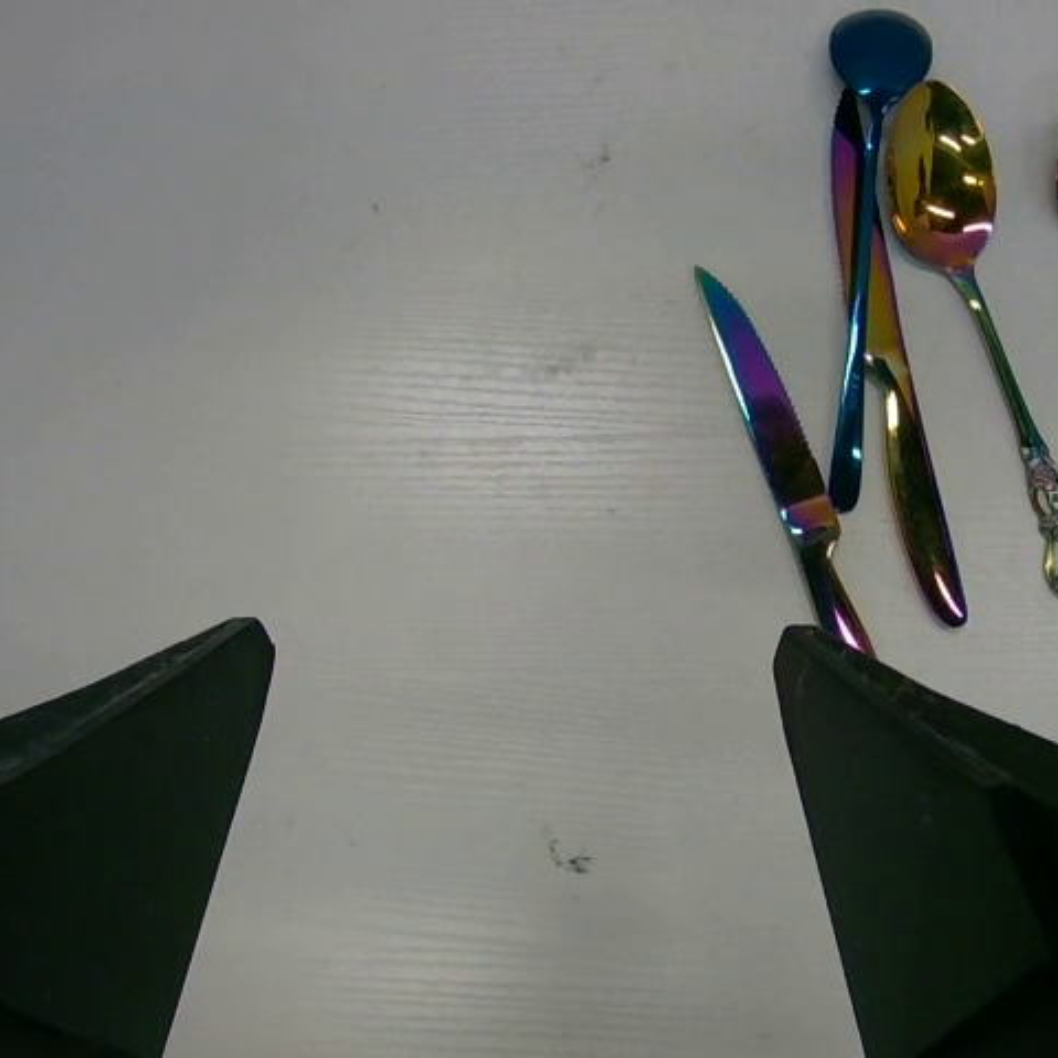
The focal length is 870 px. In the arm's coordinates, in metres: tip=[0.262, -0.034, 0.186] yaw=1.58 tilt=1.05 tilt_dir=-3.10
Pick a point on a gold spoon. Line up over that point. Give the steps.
Gold spoon: pixel (942, 188)
Spot straight below the gripper: (562, 666)
Error right in the picture ≈ 0.139 m
Error up in the picture ≈ 0.171 m
Picture right, in the arm's axes = (cos(yaw), sin(yaw)) = (cos(1.58), sin(1.58)) = (-0.009, 1.000)
Picture up, in the arm's axes = (-sin(yaw), cos(yaw)) = (-1.000, -0.009)
Move = error right × picture right + error up × picture up = 0.139 × (-0.009, 1.000) + 0.171 × (-1.000, -0.009) = (-0.172, 0.137) m
Target = tip + move = (0.262, -0.034) + (-0.172, 0.137) = (0.090, 0.103) m
Length of the move = √((-0.172)² + 0.137²) = 0.220 m
Lined up to begin with (within 0.02 m)? 0.220 ≥ 0.02, so no
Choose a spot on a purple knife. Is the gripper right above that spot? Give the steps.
Purple knife: pixel (783, 452)
Spot straight below the gripper: (562, 666)
Error right in the picture ≈ 0.083 m
Error up in the picture ≈ 0.079 m
Picture right, in the arm's axes = (cos(yaw), sin(yaw)) = (cos(1.58), sin(1.58)) = (-0.009, 1.000)
Picture up, in the arm's axes = (-sin(yaw), cos(yaw)) = (-1.000, -0.009)
Move = error right × picture right + error up × picture up = 0.083 × (-0.009, 1.000) + 0.079 × (-1.000, -0.009) = (-0.080, 0.082) m
Target = tip + move = (0.262, -0.034) + (-0.080, 0.082) = (0.182, 0.048) m
Length of the move = √((-0.080)² + 0.082²) = 0.115 m
Lined up (within 0.02 m)? 0.115 ≥ 0.02, so no
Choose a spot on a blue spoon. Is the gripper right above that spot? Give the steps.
Blue spoon: pixel (876, 42)
Spot straight below the gripper: (562, 666)
Error right in the picture ≈ 0.122 m
Error up in the picture ≈ 0.241 m
Picture right, in the arm's axes = (cos(yaw), sin(yaw)) = (cos(1.58), sin(1.58)) = (-0.009, 1.000)
Picture up, in the arm's axes = (-sin(yaw), cos(yaw)) = (-1.000, -0.009)
Move = error right × picture right + error up × picture up = 0.122 × (-0.009, 1.000) + 0.241 × (-1.000, -0.009) = (-0.242, 0.120) m
Target = tip + move = (0.262, -0.034) + (-0.242, 0.120) = (0.020, 0.086) m
Length of the move = √((-0.242)² + 0.120²) = 0.270 m
Lined up (within 0.02 m)? 0.270 ≥ 0.02, so no
